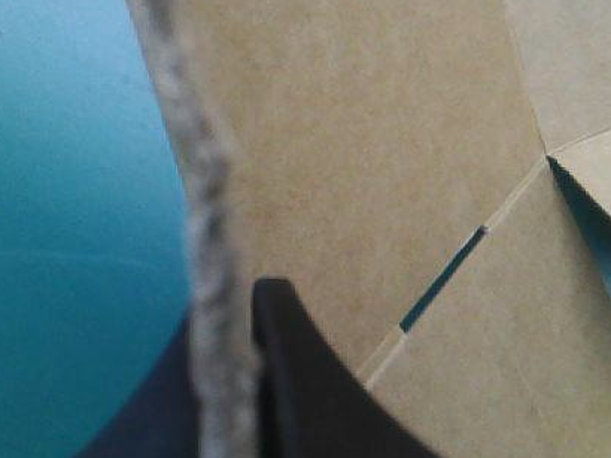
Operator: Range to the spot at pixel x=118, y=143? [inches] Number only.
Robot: 13
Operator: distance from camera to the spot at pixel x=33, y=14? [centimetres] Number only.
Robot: 35
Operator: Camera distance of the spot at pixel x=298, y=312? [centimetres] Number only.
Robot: 11
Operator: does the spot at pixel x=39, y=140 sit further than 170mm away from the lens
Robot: Yes.
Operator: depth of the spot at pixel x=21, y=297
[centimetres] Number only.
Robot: 35
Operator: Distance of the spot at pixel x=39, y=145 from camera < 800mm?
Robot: Yes.
